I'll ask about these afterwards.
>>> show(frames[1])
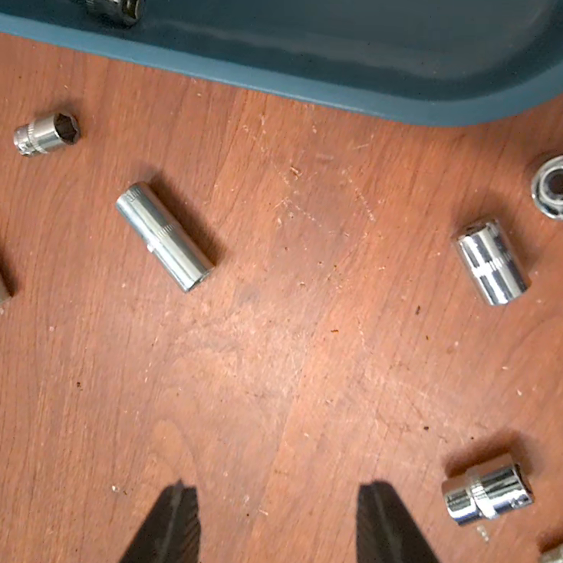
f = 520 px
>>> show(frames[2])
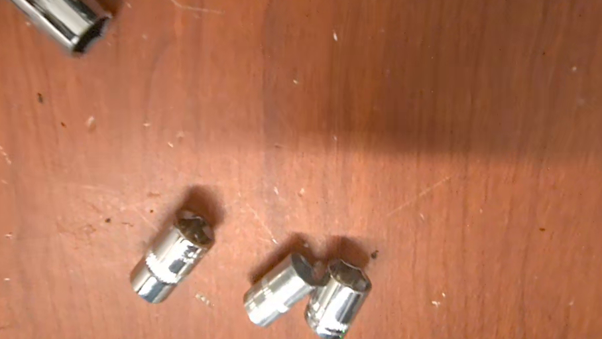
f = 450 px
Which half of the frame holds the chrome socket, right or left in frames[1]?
Right
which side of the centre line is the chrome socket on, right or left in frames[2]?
Left
